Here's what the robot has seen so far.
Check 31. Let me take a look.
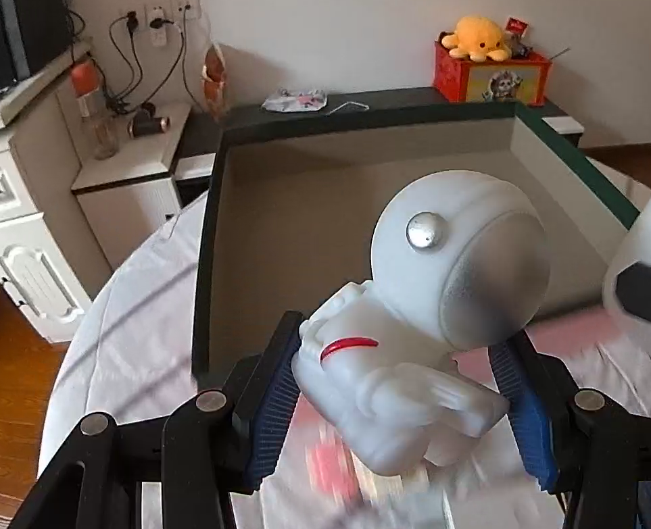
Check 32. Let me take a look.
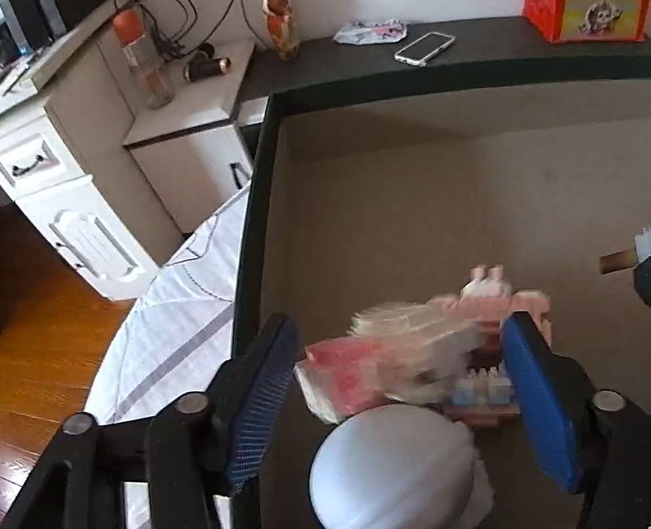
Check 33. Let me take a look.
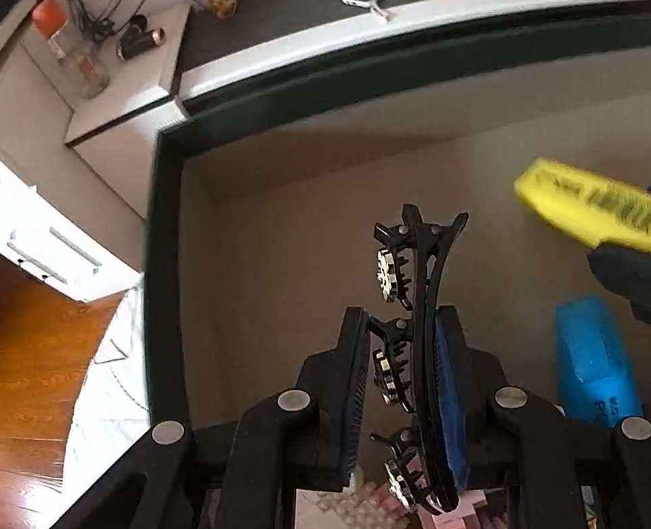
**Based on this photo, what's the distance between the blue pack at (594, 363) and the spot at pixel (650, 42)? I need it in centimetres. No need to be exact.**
approx. 15cm

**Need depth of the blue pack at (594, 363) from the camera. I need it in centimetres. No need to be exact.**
approx. 11cm

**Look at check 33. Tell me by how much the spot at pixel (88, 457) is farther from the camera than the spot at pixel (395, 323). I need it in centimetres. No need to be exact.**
approx. 4cm

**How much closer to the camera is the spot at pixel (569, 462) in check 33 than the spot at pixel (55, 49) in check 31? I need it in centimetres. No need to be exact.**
79cm

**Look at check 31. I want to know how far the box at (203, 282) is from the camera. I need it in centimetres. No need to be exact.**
approx. 22cm

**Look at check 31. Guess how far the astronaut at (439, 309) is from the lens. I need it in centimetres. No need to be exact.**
approx. 8cm

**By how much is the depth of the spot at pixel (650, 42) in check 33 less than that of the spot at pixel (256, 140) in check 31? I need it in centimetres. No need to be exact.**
21cm

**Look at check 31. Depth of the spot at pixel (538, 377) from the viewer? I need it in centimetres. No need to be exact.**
approx. 8cm

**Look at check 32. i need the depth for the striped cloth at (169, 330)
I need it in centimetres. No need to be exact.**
approx. 21cm

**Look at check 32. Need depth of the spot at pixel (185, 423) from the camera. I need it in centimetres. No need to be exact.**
approx. 7cm

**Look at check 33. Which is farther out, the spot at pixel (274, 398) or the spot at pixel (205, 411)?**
the spot at pixel (205, 411)

